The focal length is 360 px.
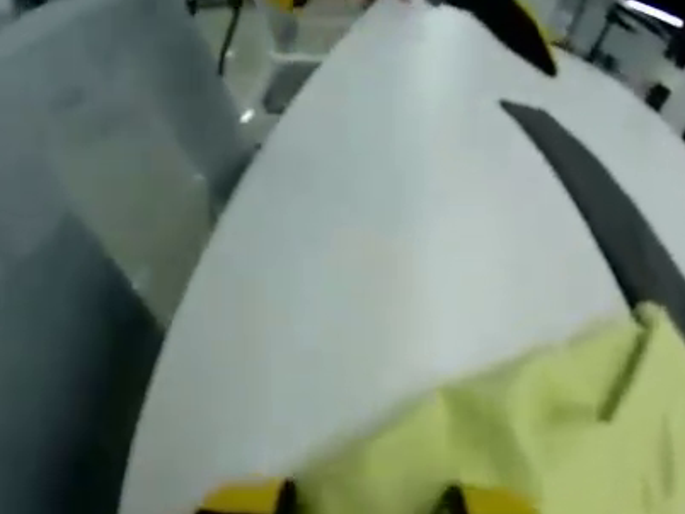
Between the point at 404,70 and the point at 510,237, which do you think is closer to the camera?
the point at 510,237

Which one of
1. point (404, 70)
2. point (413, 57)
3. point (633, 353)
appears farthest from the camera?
point (413, 57)

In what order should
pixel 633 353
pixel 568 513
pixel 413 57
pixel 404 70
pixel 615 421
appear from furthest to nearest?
pixel 413 57
pixel 404 70
pixel 633 353
pixel 615 421
pixel 568 513

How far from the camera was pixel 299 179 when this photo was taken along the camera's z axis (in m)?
0.228

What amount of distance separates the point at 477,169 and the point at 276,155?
15.5 cm

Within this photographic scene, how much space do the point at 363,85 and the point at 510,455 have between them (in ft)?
1.171

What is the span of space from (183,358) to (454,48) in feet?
2.190

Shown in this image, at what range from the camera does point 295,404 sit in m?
0.135

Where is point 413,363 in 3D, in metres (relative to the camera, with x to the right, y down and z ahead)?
(0.032, 0.047, 0.153)

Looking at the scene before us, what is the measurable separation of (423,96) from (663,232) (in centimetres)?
31.5

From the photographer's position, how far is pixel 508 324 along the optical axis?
174 millimetres

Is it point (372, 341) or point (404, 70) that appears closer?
point (372, 341)

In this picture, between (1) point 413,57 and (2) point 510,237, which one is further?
(1) point 413,57

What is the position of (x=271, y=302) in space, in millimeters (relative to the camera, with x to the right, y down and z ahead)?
(-33, 21, 166)

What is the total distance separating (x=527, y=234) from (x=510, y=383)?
0.134 meters

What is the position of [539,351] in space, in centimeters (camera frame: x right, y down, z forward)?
(10.3, 4.6, 16.3)

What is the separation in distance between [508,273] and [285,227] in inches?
5.21

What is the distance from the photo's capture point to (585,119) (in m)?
0.467

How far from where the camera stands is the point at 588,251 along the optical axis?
229 mm

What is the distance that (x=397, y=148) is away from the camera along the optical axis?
0.884 ft

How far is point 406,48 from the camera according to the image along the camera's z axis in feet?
1.625

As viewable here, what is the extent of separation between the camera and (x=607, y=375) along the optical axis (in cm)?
14.9

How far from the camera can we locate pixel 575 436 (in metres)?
0.114
